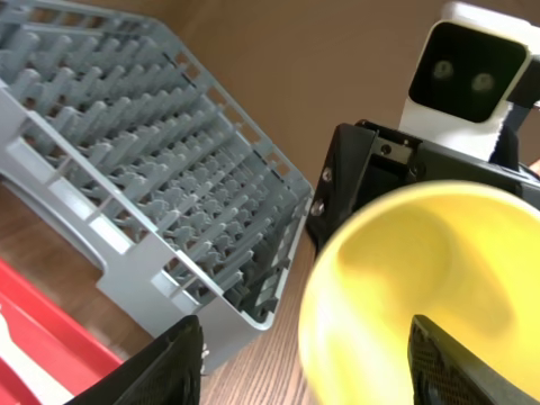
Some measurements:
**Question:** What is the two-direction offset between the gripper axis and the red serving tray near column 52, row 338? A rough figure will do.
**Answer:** Left by 23 centimeters / down by 18 centimeters.

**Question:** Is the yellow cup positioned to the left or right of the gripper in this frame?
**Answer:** Right.

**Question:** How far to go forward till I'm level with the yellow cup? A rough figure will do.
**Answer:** About 4 centimeters.

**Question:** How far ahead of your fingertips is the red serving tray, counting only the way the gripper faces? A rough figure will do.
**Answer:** About 17 centimeters.

